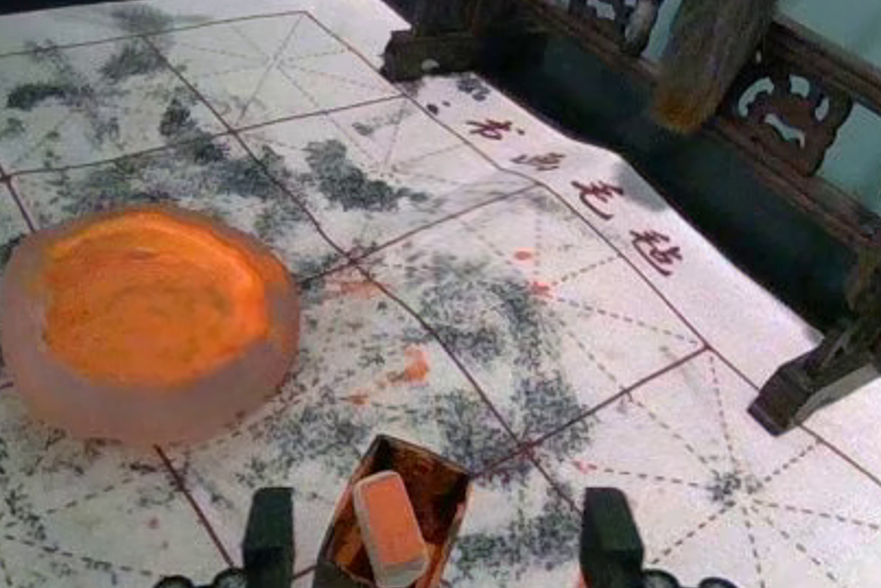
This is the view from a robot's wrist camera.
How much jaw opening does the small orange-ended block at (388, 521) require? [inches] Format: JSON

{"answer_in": 0.4}

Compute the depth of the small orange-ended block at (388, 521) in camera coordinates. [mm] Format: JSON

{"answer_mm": 170}

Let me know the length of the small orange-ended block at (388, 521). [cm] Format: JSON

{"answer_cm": 2.4}

